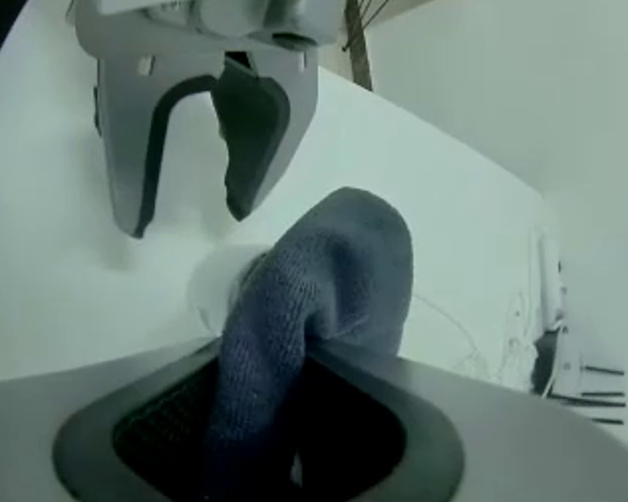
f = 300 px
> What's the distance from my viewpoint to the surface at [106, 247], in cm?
It's roughly 18.3 centimetres from the lens.
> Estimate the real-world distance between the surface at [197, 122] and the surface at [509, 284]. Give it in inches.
I get 24.7 inches.
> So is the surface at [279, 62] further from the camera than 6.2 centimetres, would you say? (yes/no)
yes
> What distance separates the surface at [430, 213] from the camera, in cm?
Approximately 41.1 centimetres.
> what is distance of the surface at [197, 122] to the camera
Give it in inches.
Estimated at 8.8 inches.
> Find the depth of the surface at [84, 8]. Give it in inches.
Close to 2.3 inches.
